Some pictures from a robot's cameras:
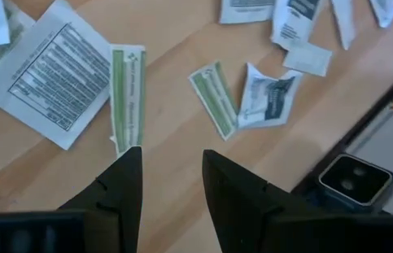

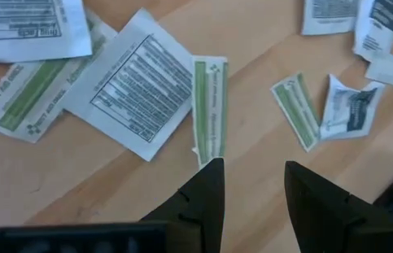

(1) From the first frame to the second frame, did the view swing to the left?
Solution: Yes
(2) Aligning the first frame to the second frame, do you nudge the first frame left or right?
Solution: Right
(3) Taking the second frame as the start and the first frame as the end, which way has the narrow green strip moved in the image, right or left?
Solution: Left
